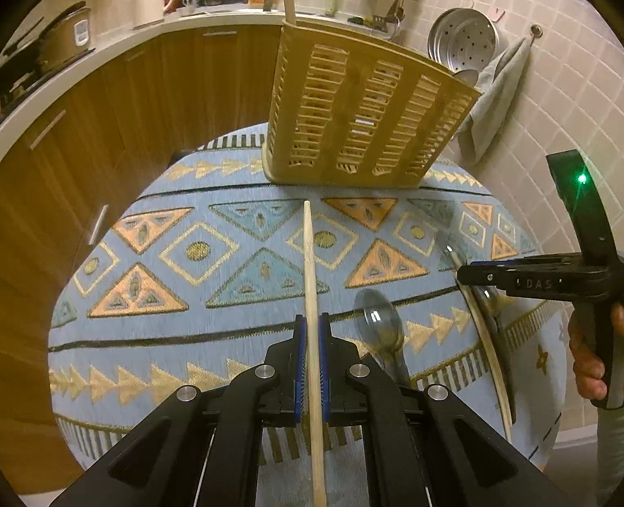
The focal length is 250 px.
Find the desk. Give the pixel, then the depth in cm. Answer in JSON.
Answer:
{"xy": [158, 284], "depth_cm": 16.0}

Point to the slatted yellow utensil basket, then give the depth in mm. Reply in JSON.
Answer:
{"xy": [366, 120], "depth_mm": 187}

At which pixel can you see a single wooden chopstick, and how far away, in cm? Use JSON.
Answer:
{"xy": [309, 259], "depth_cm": 14.5}

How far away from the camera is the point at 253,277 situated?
0.593 feet

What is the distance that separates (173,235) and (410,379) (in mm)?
219

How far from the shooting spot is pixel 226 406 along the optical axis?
60 mm

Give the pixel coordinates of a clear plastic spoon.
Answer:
(378, 316)

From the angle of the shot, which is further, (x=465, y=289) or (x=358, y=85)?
(x=465, y=289)

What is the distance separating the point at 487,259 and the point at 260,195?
273 millimetres

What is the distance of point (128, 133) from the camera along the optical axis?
63.8cm

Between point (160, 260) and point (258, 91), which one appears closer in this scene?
point (160, 260)

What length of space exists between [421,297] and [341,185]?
13.5cm

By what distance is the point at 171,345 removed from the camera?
14.1cm

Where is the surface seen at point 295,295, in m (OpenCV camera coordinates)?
(-0.012, 0.031, 0.181)

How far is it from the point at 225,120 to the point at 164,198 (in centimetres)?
113.4

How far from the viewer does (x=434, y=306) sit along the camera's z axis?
0.202m

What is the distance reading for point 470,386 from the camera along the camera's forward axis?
0.167 meters

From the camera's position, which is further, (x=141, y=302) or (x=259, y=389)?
(x=141, y=302)

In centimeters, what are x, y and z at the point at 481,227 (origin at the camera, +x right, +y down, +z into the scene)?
(23.1, -3.7, 28.4)

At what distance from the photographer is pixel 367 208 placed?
0.245 m

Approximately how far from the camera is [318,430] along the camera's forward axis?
0.293 ft
